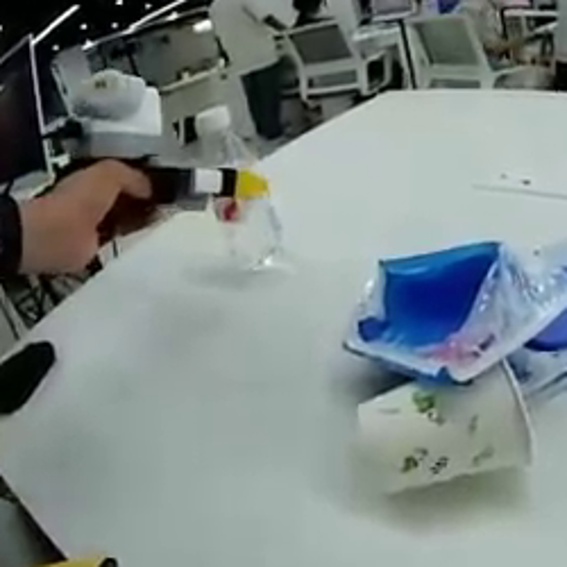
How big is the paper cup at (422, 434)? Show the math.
Real size ≈ 8.4 cm
Edge pixels: (359, 448), (525, 412)
Apparent size = √((525 − 359)² + (448 − 412)²) = 170 px
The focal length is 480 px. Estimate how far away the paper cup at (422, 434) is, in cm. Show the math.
Depth = focal length × real size / apparent size = 480 × 8.4 / 170 = 23.7 cm
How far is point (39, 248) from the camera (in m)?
0.294
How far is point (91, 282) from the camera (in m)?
0.595
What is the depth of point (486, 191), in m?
0.528
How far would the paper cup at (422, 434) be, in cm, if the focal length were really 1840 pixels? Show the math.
Depth = focal length × real size / apparent size = 1840 × 8.4 / 170 = 90.9 cm
